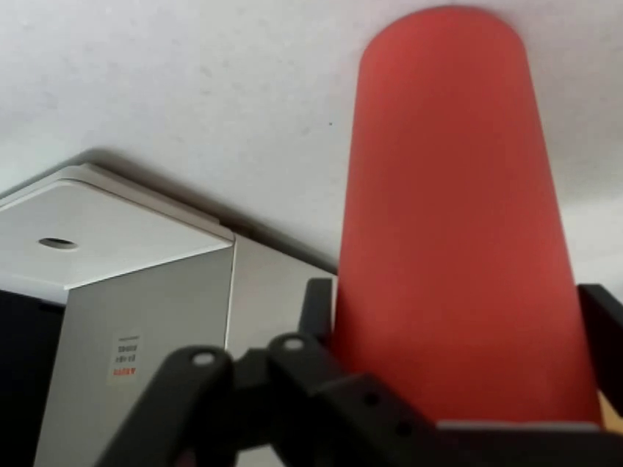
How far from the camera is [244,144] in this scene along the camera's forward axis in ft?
0.844

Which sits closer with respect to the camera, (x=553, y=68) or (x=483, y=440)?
(x=483, y=440)

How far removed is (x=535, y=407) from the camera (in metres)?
0.117

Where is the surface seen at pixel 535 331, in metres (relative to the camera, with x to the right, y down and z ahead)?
(0.054, 0.024, 0.126)

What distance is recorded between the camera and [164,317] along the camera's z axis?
0.344 metres

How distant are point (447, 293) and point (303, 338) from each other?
0.123 feet

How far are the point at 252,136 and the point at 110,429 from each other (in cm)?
21.5

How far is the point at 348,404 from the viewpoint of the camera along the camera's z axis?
0.091m

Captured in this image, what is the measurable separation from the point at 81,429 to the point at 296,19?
30.8 cm

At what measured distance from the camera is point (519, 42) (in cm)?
17.6

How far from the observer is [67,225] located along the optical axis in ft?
0.999

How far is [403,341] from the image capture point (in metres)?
0.129

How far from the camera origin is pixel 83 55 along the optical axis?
20.6 centimetres

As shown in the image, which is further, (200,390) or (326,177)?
(326,177)

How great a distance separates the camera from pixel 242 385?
11.4 cm

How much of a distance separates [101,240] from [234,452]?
0.240 metres

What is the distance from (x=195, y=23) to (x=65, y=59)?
57mm

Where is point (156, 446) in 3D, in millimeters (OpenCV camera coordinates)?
(-25, 35, 89)

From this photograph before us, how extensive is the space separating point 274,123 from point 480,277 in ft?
0.449

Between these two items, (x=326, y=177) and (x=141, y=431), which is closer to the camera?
(x=141, y=431)

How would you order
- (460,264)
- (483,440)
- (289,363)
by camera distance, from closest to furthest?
(483,440), (289,363), (460,264)

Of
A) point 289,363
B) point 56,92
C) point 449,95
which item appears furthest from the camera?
point 56,92

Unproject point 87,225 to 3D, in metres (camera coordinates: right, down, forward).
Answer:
(-0.122, -0.004, 0.305)
